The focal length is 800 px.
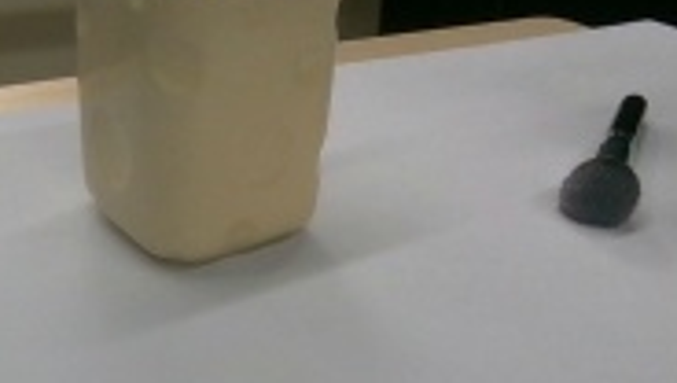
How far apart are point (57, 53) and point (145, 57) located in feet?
4.642

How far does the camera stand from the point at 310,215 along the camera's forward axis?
33.6 cm

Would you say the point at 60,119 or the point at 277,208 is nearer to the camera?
the point at 277,208

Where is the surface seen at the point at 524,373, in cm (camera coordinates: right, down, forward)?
(6.2, 6.2, 27.5)

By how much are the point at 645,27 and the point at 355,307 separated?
20.65 inches

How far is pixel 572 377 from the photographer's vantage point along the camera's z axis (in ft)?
0.910

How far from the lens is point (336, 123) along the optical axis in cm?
46.2

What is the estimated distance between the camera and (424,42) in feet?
2.291

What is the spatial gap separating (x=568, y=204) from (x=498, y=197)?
3.3cm

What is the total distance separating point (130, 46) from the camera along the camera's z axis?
0.272 metres

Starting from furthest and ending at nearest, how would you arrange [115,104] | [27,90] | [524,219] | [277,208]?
[27,90]
[524,219]
[277,208]
[115,104]

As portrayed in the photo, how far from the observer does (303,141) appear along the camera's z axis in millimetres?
313

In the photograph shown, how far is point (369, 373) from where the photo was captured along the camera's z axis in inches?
10.45

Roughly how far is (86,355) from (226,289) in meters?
0.064

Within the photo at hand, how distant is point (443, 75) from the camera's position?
0.557m

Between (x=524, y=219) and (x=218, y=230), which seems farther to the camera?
(x=524, y=219)

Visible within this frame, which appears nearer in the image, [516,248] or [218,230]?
[218,230]

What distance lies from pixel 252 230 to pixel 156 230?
0.039m

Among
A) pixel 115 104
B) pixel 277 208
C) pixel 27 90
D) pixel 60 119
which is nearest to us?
pixel 115 104

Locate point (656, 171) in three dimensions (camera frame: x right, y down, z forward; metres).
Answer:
(0.166, -0.009, 0.448)

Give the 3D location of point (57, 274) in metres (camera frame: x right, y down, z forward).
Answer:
(-0.108, 0.031, 0.294)

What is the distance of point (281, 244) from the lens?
0.333 metres
